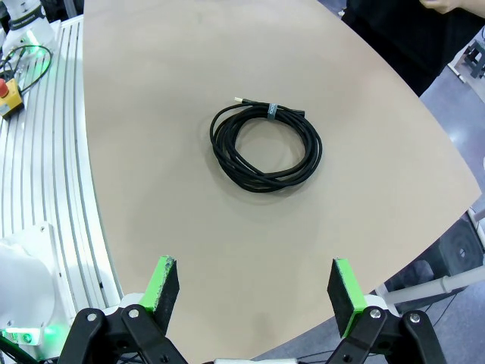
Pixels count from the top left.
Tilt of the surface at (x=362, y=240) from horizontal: 0°
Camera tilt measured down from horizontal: 62°
